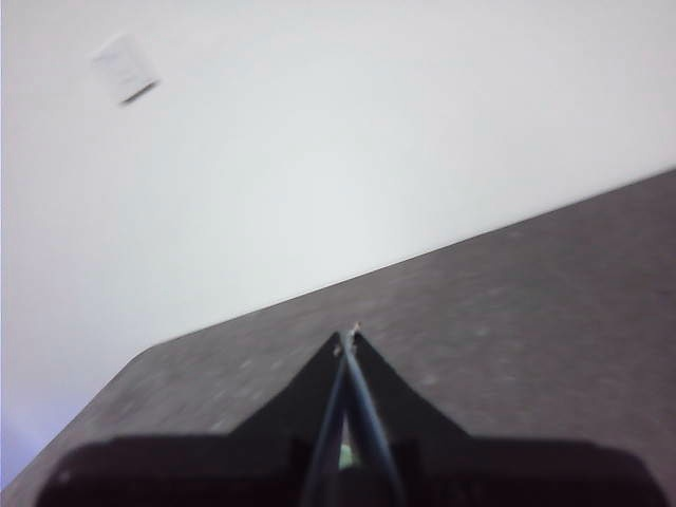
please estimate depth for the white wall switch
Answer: around 0.824m
